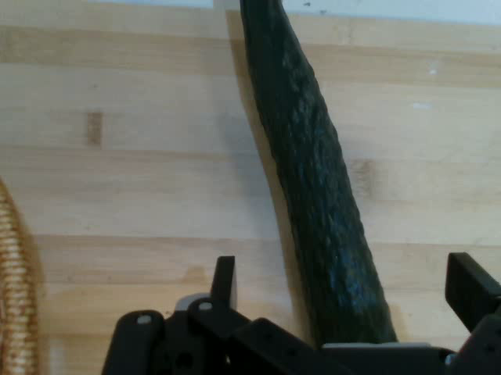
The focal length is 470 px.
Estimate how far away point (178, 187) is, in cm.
25.9
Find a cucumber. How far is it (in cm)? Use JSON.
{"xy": [348, 312], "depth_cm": 21.1}
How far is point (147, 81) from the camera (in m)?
0.275
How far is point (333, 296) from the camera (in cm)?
21.5
